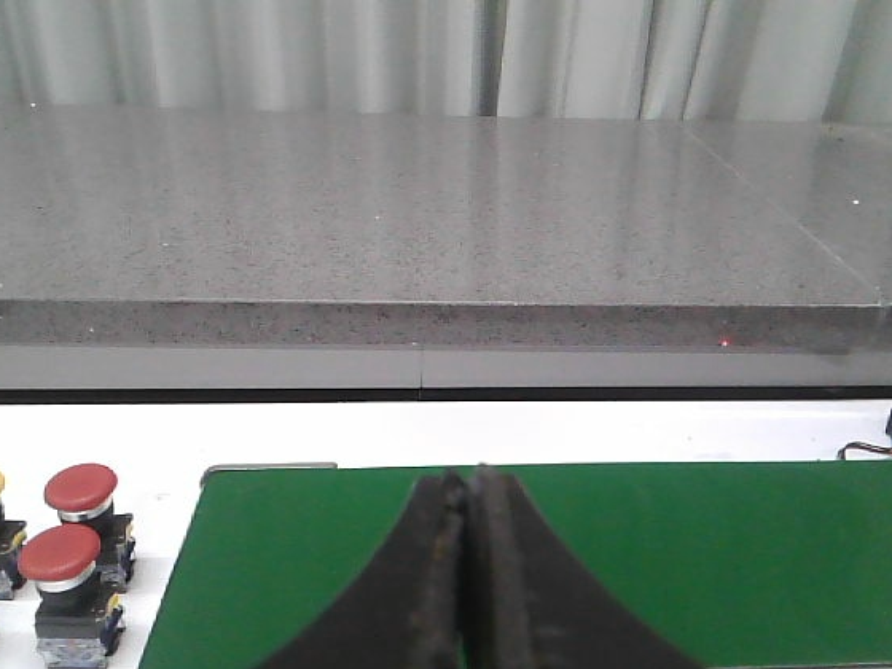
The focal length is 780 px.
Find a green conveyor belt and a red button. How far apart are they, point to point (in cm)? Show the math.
Green conveyor belt: at (790, 564), depth ~ 41.1 cm
Red button: at (78, 486), depth ~ 44.5 cm
Gap in the image plane ~ 39.0 cm
Depth gap = 44.5 - 41.1 = 3.4 cm
Total distance = sqrt(gap in the image plane**2 + depth gap**2) = sqrt(39.0**2 + 3.4**2) = 39.1 cm
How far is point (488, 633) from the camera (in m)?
0.077
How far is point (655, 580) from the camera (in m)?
0.400
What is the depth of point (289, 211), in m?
0.781
